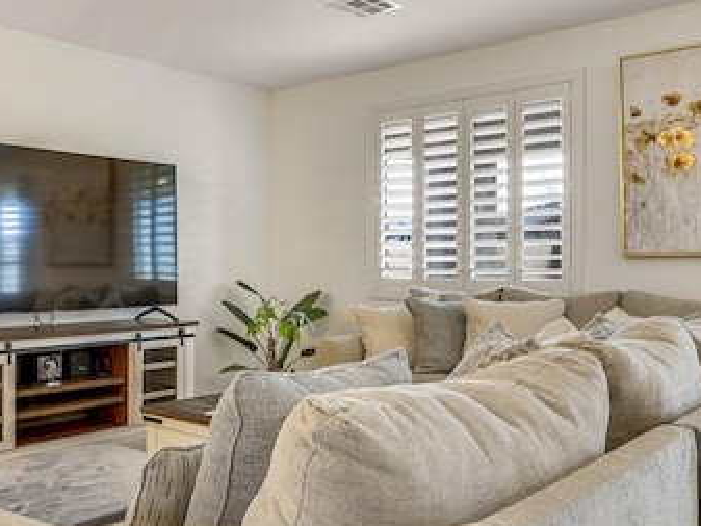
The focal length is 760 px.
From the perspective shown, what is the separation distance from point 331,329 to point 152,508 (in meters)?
4.55

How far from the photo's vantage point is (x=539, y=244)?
185 inches

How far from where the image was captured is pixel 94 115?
188 inches

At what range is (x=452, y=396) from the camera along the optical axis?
42.9 inches

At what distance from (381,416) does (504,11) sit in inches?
148

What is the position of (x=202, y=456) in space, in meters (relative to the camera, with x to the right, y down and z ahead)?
(-0.24, 0.31, 1.19)

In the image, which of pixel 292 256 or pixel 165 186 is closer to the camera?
pixel 165 186

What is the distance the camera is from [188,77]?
540 centimetres

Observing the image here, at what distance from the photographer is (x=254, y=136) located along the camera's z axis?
594 centimetres

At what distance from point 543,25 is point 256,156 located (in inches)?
93.8

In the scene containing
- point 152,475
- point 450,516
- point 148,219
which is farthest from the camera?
point 148,219

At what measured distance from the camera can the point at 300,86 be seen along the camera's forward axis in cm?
591

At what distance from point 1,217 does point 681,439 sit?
3.70 metres

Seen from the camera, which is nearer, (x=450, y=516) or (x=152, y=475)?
(x=450, y=516)

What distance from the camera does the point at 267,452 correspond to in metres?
1.11

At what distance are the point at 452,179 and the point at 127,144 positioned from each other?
85.1 inches

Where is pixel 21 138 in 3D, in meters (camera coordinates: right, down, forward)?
(-1.95, -0.74, 4.36)

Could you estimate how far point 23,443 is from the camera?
3915 mm

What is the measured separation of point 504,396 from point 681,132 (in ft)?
11.6

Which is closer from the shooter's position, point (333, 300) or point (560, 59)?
point (560, 59)

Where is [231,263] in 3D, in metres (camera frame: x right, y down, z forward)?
(-0.91, 0.00, 5.69)

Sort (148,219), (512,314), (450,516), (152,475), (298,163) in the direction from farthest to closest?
1. (298,163)
2. (148,219)
3. (512,314)
4. (152,475)
5. (450,516)

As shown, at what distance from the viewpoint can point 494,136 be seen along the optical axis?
4.88 m
